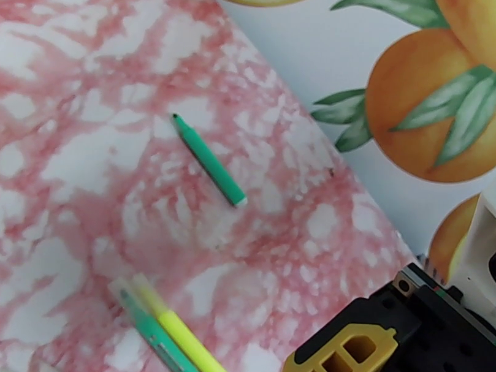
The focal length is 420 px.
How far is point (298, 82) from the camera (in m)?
0.692
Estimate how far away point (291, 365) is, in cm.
14.7
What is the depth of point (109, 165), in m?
0.333
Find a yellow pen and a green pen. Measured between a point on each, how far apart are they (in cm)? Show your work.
Yellow pen: at (170, 321), depth ≈ 29.7 cm
Green pen: at (232, 192), depth ≈ 42.4 cm
Gap across the image ≈ 10.7 cm
Depth gap = 42.4 − 29.7 = 12.7 cm
Distance = √(gap across the image² + depth gap²) = √(10.7² + 12.7²) = 16.6 cm
